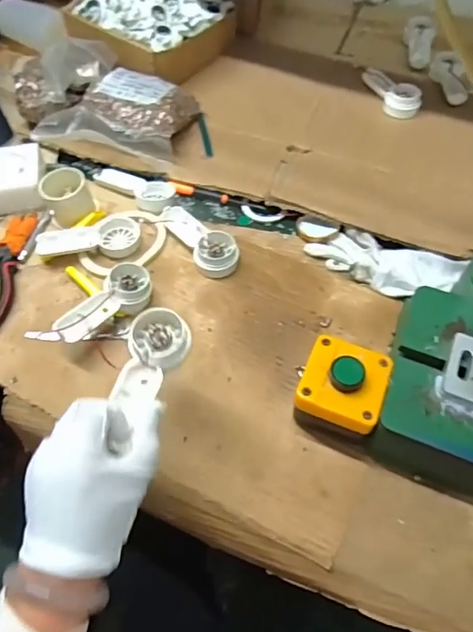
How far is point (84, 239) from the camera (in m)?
0.533
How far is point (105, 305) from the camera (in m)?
0.468
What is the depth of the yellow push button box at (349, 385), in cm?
41.7
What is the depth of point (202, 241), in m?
0.531
